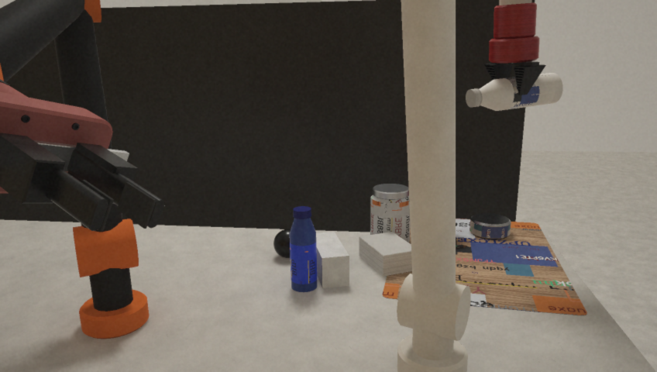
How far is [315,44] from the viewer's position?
1364mm

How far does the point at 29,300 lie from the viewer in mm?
830

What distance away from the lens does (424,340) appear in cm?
59.3

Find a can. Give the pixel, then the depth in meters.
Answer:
(490, 226), 1.056 meters

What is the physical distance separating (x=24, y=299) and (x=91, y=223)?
0.70 meters

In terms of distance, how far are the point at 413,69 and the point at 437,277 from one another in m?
0.23

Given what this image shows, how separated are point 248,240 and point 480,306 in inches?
20.22

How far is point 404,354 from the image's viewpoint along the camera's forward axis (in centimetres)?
60.7

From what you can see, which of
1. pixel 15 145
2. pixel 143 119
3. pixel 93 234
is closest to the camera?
pixel 15 145

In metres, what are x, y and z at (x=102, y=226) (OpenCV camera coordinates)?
(-0.125, 0.022, 0.275)

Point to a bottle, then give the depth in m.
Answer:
[303, 251], 0.825 m

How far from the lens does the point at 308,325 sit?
742 mm

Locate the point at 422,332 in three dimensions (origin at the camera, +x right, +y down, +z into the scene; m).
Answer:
(0.112, 0.174, 0.593)

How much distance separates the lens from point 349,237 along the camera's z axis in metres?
1.09

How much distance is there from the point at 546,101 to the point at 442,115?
1.527 feet

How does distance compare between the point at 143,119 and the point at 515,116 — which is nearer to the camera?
the point at 515,116

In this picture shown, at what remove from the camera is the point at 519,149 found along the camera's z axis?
136.3cm

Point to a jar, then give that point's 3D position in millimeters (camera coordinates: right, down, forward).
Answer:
[390,210], at (125, 49, 1000)

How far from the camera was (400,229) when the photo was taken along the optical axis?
101.3cm

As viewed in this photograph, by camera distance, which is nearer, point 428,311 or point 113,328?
point 428,311
